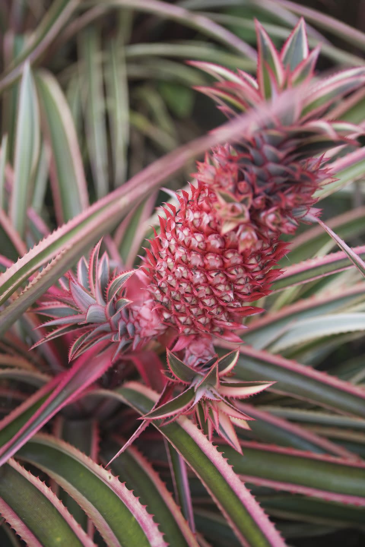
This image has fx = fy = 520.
<question>The green leaf at 25,150 and the spiky leaf crown at 98,308: which is further from the camera?</question>
<answer>The green leaf</answer>
<question>How far does the spiky leaf crown at 98,308 sit from the pineapple crown at 207,396?</question>
<answer>97mm</answer>
<question>I want to know how far the pineapple crown at 207,396 is from the camera.</question>
<answer>353mm</answer>
